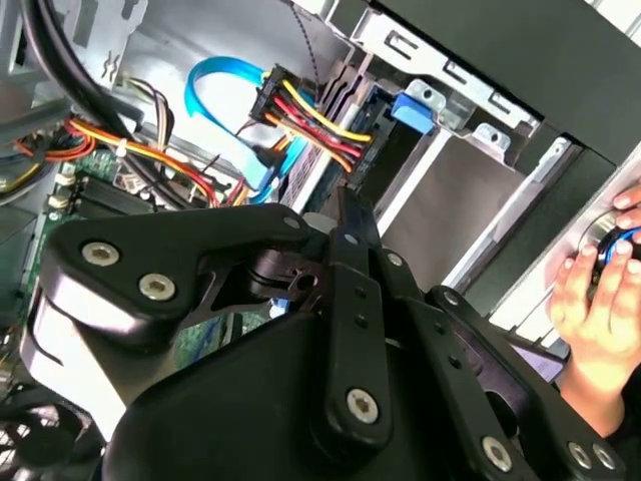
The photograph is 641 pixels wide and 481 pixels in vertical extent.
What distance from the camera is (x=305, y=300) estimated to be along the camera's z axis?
4.13 inches

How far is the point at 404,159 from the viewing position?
174 millimetres

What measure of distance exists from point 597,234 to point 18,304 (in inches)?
21.70

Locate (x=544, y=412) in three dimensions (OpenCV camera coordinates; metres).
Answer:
(0.050, 0.039, 0.088)

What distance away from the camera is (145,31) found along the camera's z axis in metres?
0.274

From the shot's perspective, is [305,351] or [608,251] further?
[608,251]

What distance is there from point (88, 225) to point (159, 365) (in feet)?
0.099

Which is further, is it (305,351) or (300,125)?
(300,125)

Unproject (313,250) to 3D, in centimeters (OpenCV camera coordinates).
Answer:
(-0.2, 0.3, 11.7)

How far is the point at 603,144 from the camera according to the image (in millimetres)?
155

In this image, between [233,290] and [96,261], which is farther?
[233,290]

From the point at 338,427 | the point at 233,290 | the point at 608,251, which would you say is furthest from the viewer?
the point at 608,251

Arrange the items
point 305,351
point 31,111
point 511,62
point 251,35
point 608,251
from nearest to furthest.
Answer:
1. point 305,351
2. point 511,62
3. point 31,111
4. point 251,35
5. point 608,251

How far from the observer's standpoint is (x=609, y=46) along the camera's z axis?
0.454 ft

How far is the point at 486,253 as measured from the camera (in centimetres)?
18.0

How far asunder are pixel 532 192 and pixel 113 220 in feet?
0.525

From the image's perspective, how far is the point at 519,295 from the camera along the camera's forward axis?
1.352 feet

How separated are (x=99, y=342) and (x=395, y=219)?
10.93 inches

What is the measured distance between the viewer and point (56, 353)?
74mm

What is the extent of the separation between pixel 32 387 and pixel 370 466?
37.8 cm

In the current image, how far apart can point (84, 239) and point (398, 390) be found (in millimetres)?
68

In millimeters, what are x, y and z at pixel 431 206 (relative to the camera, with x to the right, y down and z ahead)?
(78, -22, 276)

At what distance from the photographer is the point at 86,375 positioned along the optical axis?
2.70 inches
